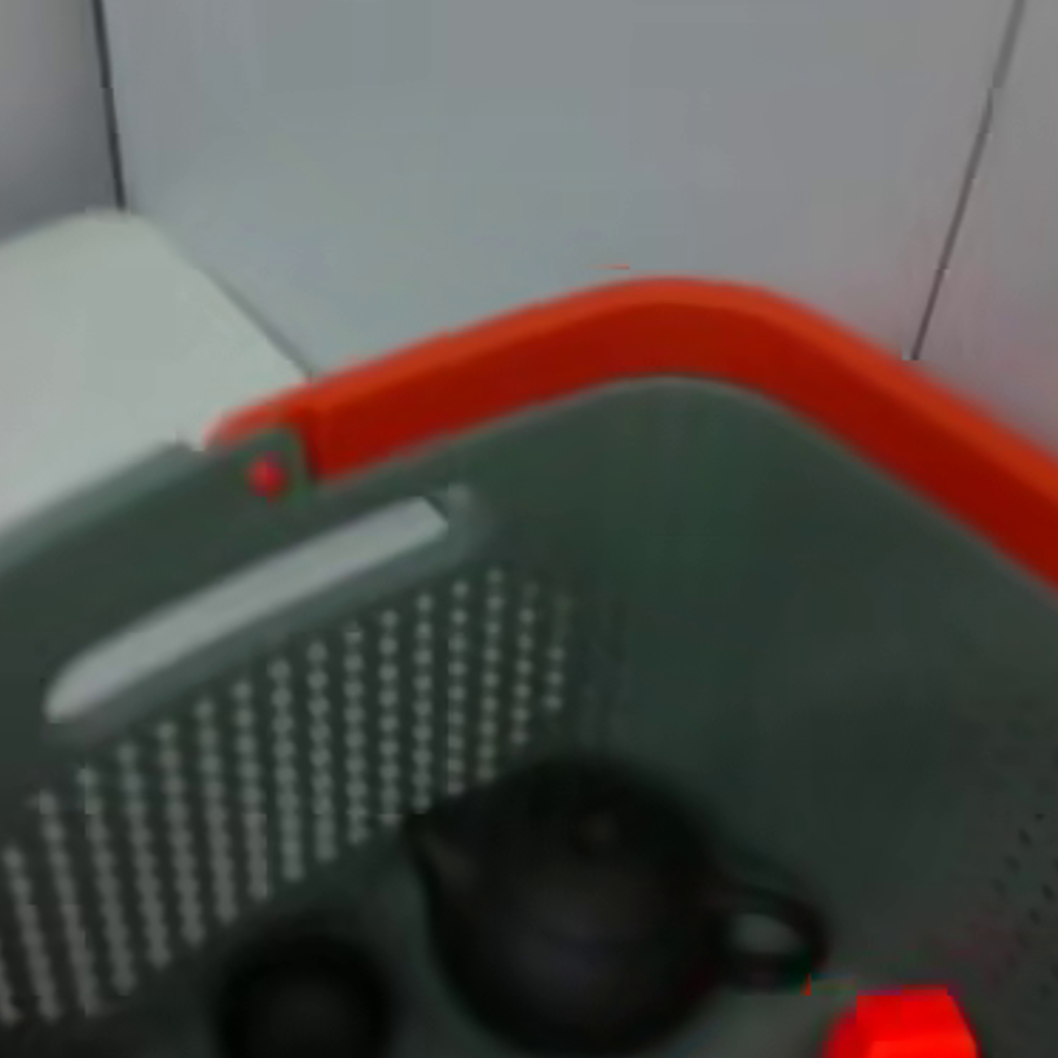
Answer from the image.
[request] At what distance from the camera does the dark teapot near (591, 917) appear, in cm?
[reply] The dark teapot near (591, 917) has a depth from the camera of 41.9 centimetres.
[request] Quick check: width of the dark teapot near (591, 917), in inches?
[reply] A grasp on the dark teapot near (591, 917) requires a jaw opening of about 2.9 inches.
